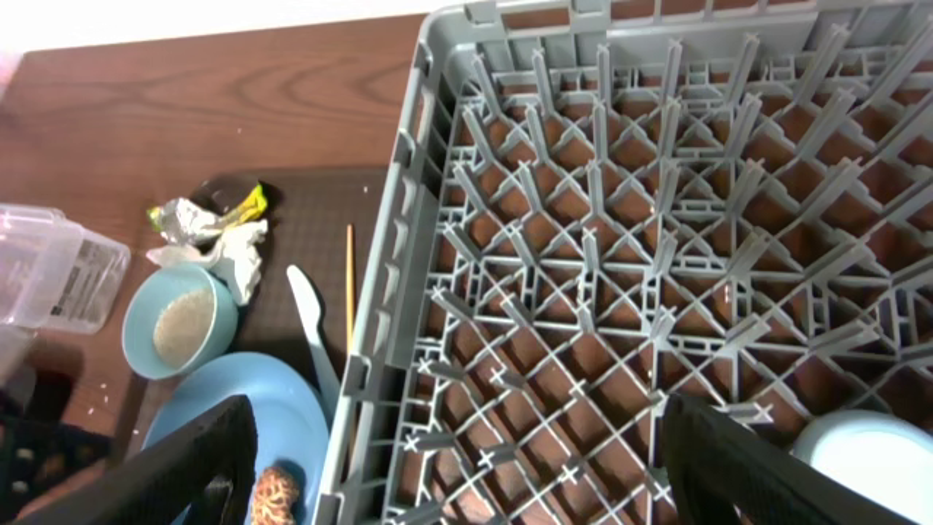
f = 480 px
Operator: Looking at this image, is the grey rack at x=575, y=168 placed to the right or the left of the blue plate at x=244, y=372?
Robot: right
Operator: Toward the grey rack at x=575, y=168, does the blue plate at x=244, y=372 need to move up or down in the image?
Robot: up
